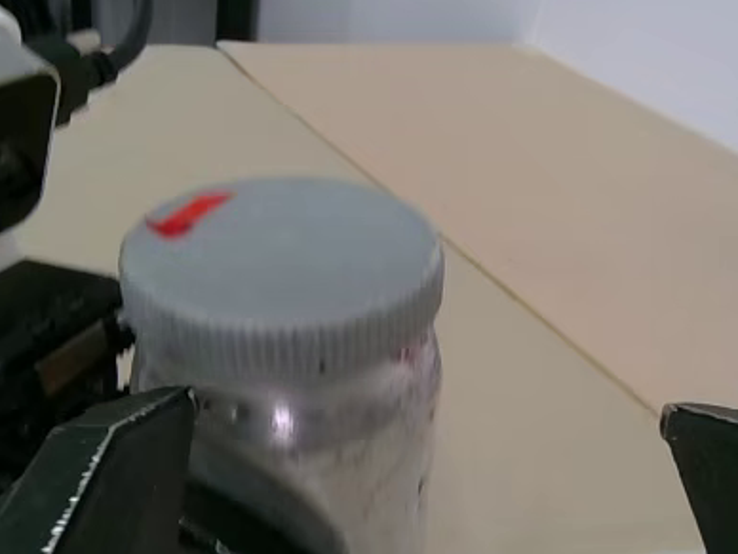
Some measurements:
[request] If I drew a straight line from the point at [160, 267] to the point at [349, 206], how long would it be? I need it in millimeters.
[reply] 34
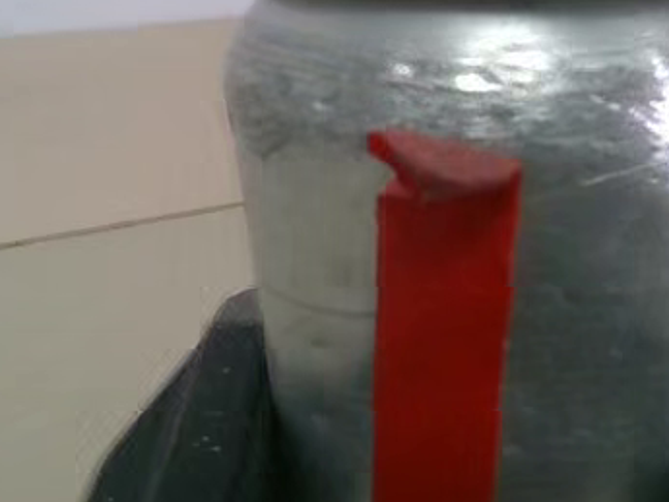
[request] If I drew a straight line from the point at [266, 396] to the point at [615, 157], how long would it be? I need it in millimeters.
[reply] 37
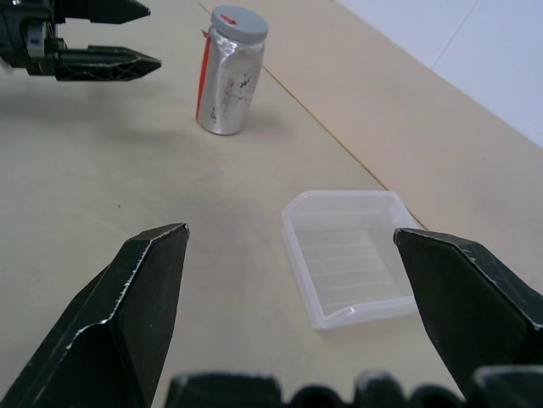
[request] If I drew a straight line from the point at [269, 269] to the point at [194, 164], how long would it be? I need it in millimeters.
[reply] 122
